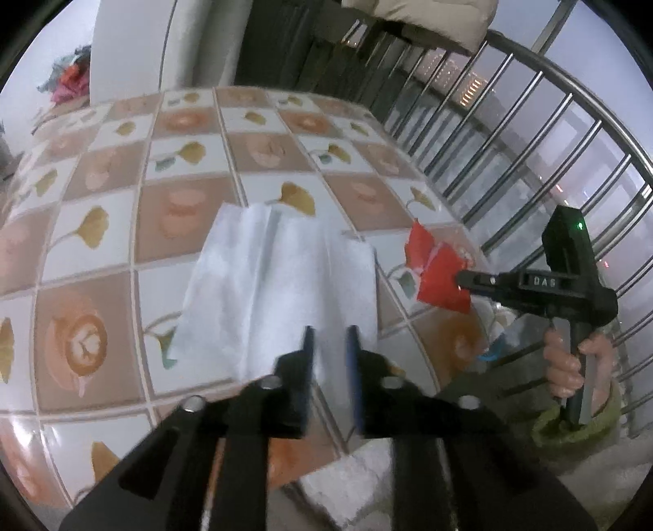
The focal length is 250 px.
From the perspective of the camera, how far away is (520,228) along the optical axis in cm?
79.7

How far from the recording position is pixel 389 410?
0.220 feet

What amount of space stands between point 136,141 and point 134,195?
11.2 cm

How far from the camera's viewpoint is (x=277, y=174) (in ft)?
0.827

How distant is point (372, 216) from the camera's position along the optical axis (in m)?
0.267

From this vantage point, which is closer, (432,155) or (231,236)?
(231,236)

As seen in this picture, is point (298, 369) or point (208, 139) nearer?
point (298, 369)

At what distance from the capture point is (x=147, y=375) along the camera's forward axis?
112 millimetres

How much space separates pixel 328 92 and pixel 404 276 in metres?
1.678

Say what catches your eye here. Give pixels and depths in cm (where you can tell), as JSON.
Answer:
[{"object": "white tissue", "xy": [282, 286], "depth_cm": 18.0}, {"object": "green sleeve", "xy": [590, 433]}, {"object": "red wrapper", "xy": [439, 273], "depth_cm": 23.3}, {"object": "tiled table", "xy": [101, 195]}, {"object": "metal railing", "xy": [521, 159], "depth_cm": 62.8}]

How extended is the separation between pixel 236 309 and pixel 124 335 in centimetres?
8.0

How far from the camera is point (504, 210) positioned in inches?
33.29

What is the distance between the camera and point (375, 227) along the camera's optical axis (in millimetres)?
258

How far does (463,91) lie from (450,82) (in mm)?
87

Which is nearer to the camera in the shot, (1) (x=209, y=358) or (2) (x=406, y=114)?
(1) (x=209, y=358)

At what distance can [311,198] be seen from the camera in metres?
0.248

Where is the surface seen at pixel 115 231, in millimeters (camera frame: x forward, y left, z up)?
(148, 172, 35)

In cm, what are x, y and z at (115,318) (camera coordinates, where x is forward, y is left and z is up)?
(11.9, 13.7, -2.9)
